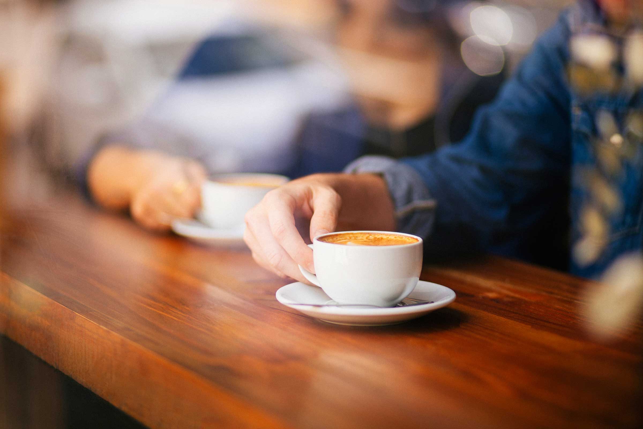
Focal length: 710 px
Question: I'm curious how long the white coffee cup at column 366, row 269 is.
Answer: It's 9.4 cm long.

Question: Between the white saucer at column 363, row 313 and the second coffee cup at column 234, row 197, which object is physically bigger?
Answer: In real life, the white saucer.

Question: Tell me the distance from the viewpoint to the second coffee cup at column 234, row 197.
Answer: The camera is 83.1 cm from the second coffee cup at column 234, row 197.

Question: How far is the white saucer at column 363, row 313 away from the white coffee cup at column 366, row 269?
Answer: Around 3.6 cm, point to point.

